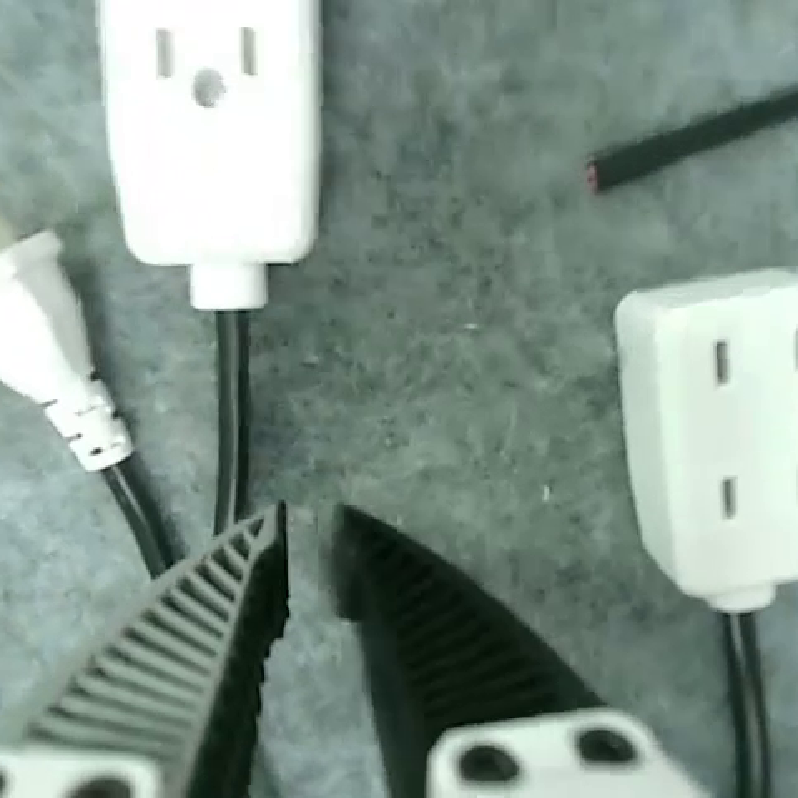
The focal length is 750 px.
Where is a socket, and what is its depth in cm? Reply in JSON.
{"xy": [210, 125], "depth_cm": 10.0}
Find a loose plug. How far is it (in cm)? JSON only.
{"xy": [15, 308], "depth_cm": 10.9}
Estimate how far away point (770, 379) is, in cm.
10.4
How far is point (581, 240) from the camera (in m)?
0.120
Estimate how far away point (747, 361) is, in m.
0.104
